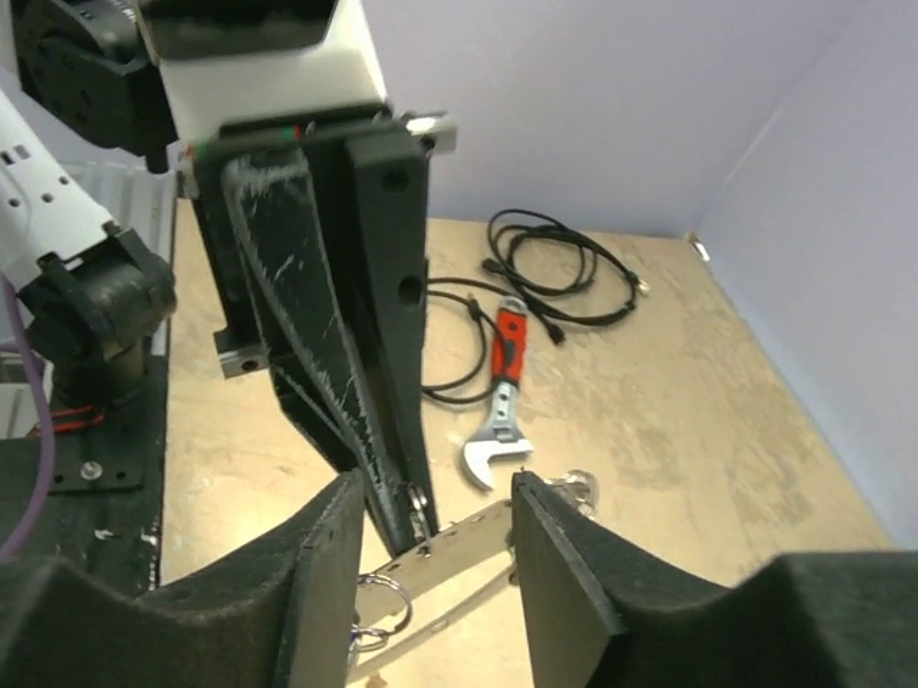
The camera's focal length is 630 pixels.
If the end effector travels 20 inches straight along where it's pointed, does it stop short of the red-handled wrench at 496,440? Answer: Nope.
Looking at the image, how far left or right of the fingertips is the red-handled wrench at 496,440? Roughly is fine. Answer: Something like 2 inches right.
